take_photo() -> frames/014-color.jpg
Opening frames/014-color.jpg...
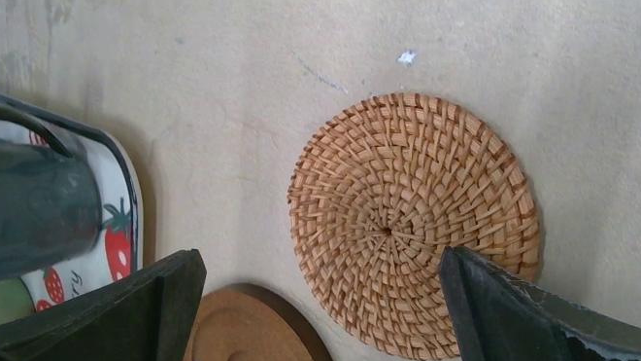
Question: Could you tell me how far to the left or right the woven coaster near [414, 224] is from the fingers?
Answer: 3.4 cm right.

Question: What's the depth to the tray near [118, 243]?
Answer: 28.3 cm.

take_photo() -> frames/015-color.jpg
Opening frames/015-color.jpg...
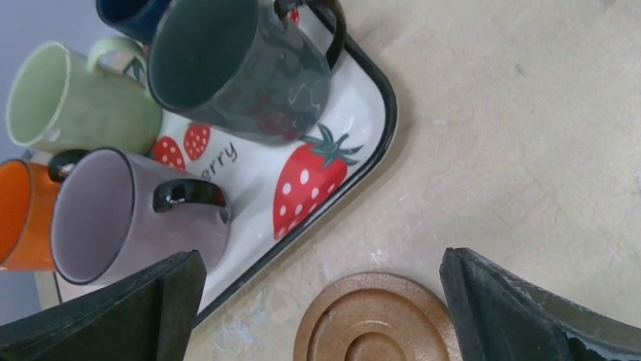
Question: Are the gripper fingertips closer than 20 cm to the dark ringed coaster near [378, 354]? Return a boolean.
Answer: True

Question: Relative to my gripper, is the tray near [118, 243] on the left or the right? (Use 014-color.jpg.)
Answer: Left.

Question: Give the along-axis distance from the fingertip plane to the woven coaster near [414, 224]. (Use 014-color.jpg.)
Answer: 1.8 cm.

